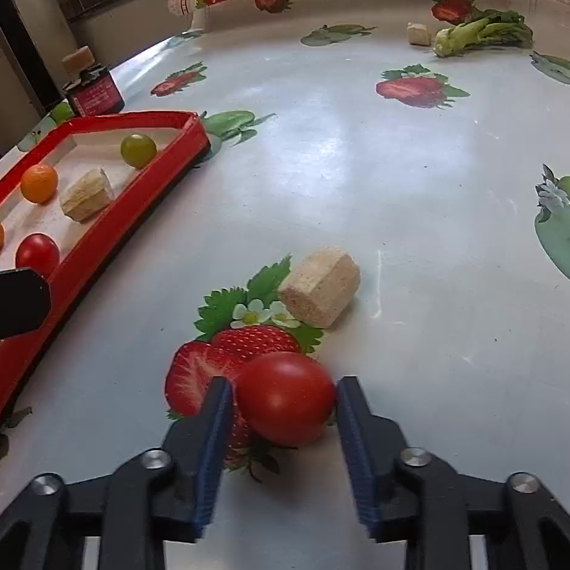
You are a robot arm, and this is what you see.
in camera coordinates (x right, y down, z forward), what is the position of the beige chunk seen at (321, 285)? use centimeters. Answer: (1.4, -0.2, 13.8)
